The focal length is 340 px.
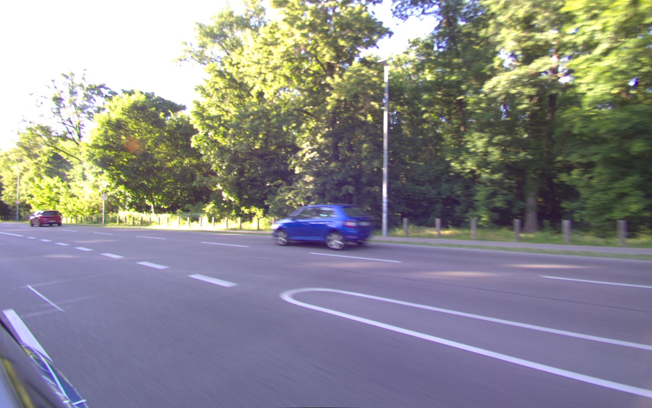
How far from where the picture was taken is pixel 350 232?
34.3 ft

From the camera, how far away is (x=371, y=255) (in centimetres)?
959

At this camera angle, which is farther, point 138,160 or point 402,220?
point 138,160

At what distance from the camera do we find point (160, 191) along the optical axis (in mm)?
34528

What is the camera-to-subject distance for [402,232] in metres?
10.2

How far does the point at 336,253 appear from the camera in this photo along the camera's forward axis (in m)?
10.1

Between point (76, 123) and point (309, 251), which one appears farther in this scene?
point (76, 123)

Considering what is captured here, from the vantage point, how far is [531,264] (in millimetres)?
7663

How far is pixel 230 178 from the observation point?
92.0 feet

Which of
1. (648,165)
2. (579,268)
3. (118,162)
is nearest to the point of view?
(579,268)

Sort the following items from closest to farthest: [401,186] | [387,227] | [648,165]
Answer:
[387,227]
[648,165]
[401,186]

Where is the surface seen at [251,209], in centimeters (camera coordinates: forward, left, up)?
(2784, 616, -42)

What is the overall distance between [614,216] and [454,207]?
7120mm

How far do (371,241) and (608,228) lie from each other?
14.2 m

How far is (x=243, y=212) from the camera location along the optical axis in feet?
91.4

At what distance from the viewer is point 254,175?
109ft

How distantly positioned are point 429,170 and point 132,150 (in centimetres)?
2650

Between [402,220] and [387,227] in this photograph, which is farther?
[402,220]

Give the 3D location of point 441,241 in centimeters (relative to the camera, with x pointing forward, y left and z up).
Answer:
(1333, -451, -142)

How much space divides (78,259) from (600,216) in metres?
19.8

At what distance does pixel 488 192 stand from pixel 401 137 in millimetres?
6444

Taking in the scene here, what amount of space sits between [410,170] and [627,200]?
10.3 m

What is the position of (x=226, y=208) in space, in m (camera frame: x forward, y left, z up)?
(28.28, 8.28, -0.37)
